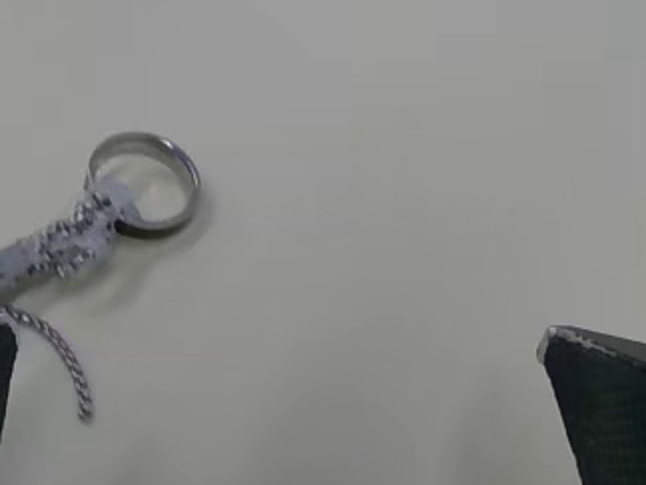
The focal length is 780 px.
How far is the spot at (146, 258) from me, looking through this camera?
The spot at (146, 258) sits about 14 cm away.

Compare the depth of the spot at (445, 430) and the spot at (222, 244). Which is farther?
The spot at (222, 244).

So how far away from us is the spot at (186, 378) in this picture?
About 13 cm.

Using depth, how far is the spot at (146, 258) from the spot at (164, 442)?
About 4 cm.

What's the camera depth reading for the spot at (70, 280)?
14 cm from the camera.

